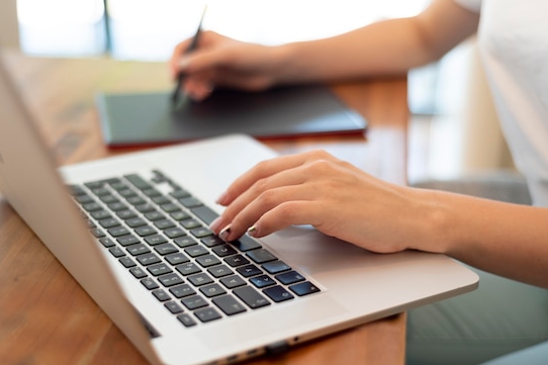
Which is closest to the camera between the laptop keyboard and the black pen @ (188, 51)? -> Closer: the laptop keyboard
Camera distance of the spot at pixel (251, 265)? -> It's about 935 mm away.
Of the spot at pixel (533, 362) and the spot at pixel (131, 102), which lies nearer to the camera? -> Should be the spot at pixel (533, 362).
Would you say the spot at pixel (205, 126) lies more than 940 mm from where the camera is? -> yes
